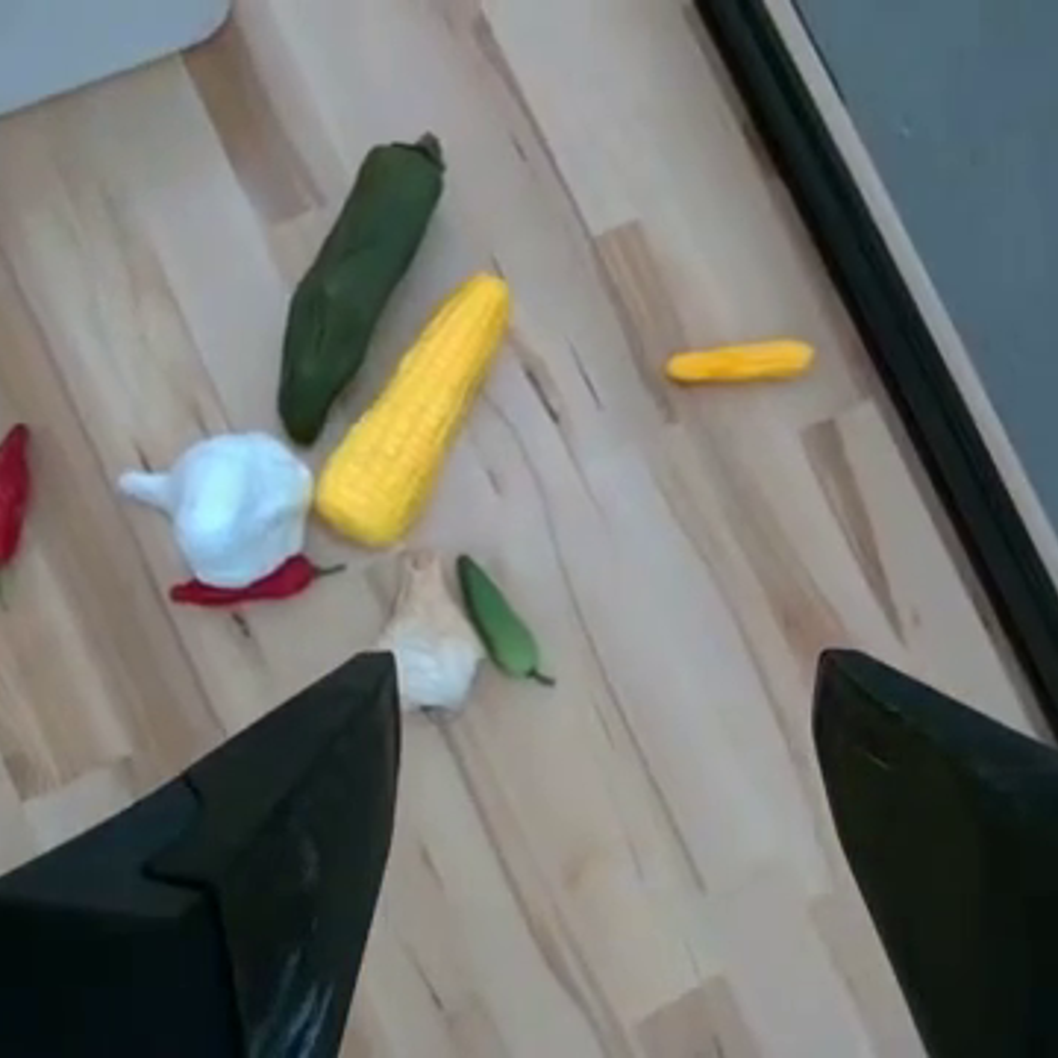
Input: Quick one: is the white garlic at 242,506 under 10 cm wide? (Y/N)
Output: Y
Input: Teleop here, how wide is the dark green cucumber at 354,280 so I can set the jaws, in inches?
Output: Approx. 1.3 in
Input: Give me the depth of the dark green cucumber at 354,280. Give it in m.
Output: Approx. 0.374 m
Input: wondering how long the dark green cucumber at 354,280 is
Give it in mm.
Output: Approx. 129 mm
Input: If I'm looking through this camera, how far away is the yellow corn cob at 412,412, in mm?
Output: Approx. 367 mm
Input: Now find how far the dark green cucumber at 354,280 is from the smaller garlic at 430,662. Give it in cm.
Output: Approx. 15.2 cm
